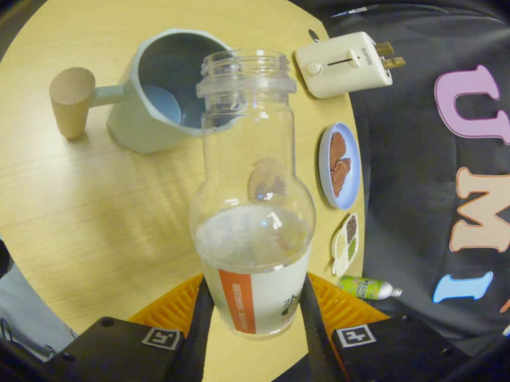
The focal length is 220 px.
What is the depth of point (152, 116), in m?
0.095
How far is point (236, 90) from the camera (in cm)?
7.5
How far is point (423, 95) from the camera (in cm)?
55.0
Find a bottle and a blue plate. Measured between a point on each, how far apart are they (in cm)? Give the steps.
Bottle: pixel (252, 205), depth ≈ 8.6 cm
Blue plate: pixel (343, 202), depth ≈ 45.6 cm
Gap in the image plane ≈ 18.7 cm
Depth gap = 45.6 − 8.6 = 37.0 cm
Total distance = √(gap in the image plane² + depth gap²) = √(18.7² + 37.0²) = 41.5 cm
